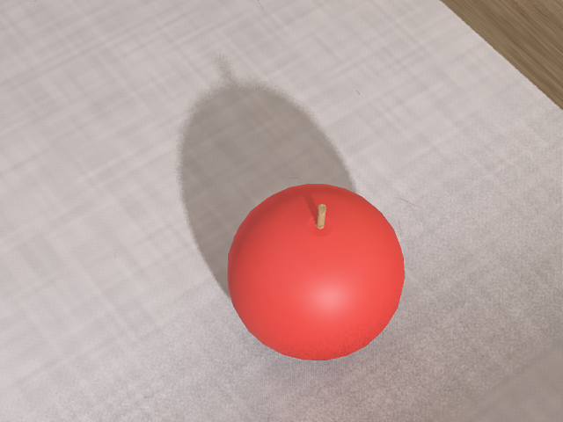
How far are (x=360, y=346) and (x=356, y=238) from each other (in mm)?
39

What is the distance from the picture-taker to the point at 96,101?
1.669 ft

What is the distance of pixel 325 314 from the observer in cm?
40.7

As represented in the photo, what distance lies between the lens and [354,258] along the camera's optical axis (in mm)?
408

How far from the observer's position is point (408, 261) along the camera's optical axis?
1.543 ft

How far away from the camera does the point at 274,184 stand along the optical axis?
488 millimetres

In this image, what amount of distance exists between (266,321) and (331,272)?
0.090ft

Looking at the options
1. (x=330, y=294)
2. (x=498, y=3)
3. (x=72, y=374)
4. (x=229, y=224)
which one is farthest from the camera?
(x=498, y=3)

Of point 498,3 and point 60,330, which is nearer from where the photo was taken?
point 60,330

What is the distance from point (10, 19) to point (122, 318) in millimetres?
153

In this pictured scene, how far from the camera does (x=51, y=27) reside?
20.89 inches

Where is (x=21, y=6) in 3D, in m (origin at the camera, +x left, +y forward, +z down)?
(0.108, 0.537, -0.085)

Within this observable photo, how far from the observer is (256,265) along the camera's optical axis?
16.21 inches

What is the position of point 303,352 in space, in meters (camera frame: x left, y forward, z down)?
(-0.007, 0.418, 0.046)

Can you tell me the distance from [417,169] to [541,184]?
0.048m

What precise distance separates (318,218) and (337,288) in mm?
23

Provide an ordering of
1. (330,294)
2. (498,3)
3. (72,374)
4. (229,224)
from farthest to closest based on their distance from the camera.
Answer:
1. (498,3)
2. (229,224)
3. (72,374)
4. (330,294)

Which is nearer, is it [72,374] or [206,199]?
[72,374]

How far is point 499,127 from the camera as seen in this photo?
508 mm

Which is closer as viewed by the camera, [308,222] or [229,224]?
[308,222]

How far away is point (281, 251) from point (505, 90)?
0.155 metres

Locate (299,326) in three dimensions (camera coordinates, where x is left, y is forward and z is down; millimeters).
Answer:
(-6, 409, 37)

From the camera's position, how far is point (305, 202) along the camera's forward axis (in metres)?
0.418
